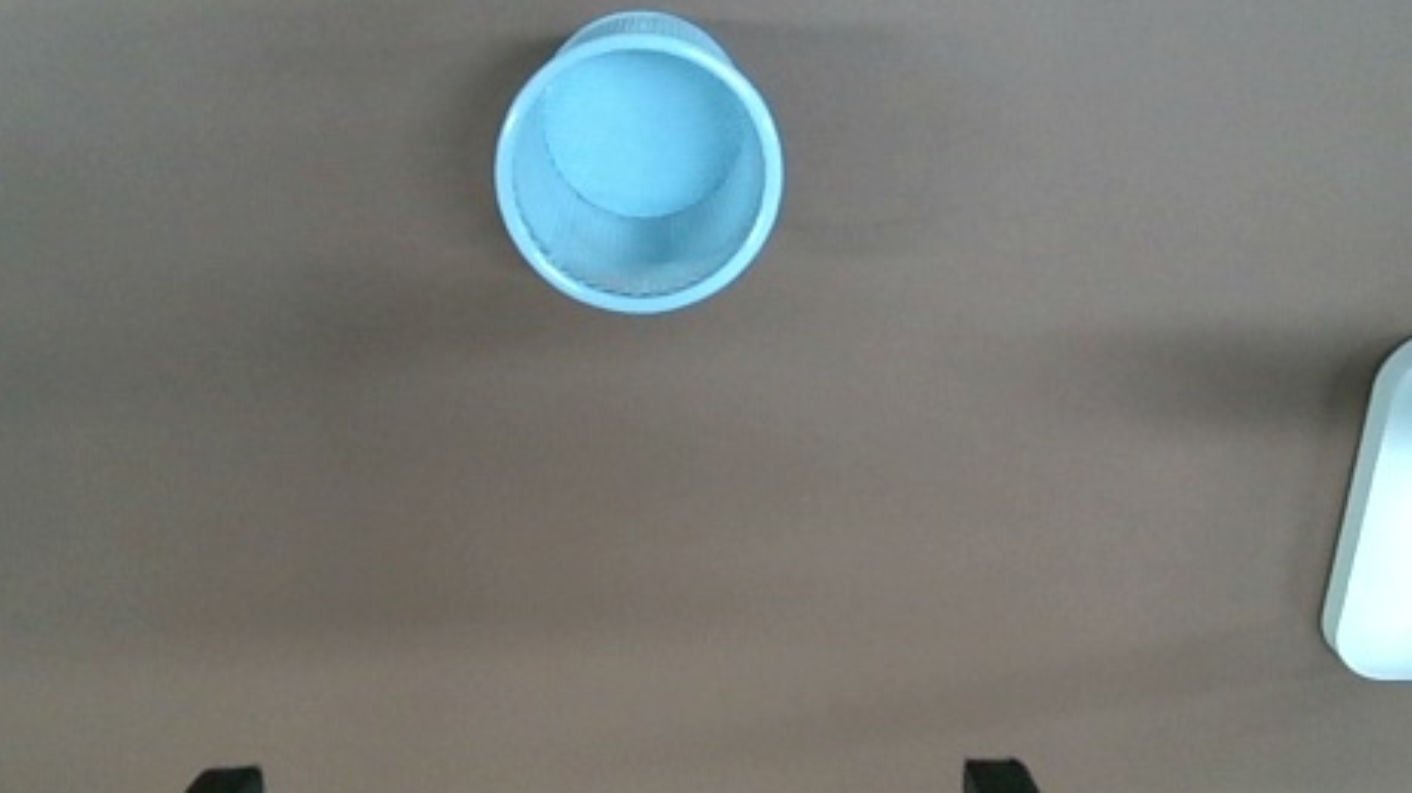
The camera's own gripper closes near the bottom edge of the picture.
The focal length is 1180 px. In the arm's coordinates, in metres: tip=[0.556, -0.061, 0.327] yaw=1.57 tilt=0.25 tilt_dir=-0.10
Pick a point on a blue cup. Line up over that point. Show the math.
Blue cup: pixel (635, 166)
Spot straight below the gripper: (674, 264)
Offset right in the picture ≈ -0.017 m
Offset up in the picture ≈ 0.020 m
Picture right, in the arm's axes = (cos(yaw), sin(yaw)) = (cos(1.57), sin(1.57)) = (0.001, 1.000)
Picture up, in the arm's axes = (-sin(yaw), cos(yaw)) = (-1.000, 0.001)
Move = offset right × picture right + offset up × picture up = -0.017 × (0.001, 1.000) + 0.020 × (-1.000, 0.001) = (-0.020, -0.017) m
Target = tip + move = (0.556, -0.061) + (-0.020, -0.017) = (0.536, -0.078) m
Length of the move = √((-0.020)² + (-0.017)²) = 0.026 m
Lined up before the move (within 0.02 m)? 0.026 ≥ 0.02, so no
